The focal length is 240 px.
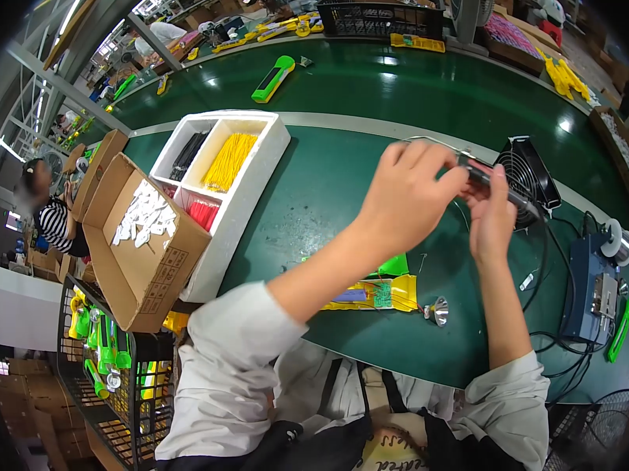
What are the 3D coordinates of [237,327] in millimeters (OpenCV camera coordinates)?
(-77, 91, 221)

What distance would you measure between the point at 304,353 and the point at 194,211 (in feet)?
1.25

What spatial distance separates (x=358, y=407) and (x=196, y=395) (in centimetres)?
28.9

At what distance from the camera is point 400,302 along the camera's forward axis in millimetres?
318

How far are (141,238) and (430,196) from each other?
514 mm

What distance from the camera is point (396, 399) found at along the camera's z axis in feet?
1.10

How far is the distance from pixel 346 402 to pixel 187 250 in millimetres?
374

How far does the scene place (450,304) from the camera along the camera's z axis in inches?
12.40

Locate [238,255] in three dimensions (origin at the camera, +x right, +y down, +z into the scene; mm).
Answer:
(-141, 36, 434)

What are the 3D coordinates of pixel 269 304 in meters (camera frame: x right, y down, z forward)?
(-0.045, 0.068, 0.229)

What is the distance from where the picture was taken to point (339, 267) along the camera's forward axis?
8.80 inches

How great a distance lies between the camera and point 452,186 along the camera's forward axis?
0.597ft

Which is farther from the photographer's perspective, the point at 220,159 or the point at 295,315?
the point at 220,159

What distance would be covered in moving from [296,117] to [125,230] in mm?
470

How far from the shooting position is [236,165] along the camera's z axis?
44.7 centimetres

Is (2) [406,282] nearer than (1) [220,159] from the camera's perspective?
Yes

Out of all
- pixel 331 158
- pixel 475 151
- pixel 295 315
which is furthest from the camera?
pixel 331 158

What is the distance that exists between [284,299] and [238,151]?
35.2 cm

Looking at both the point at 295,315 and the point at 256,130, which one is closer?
the point at 295,315

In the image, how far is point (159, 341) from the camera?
376 mm

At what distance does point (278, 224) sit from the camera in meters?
0.43

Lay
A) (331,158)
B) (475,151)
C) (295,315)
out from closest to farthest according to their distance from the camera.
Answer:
(295,315), (475,151), (331,158)

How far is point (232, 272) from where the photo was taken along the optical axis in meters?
0.43
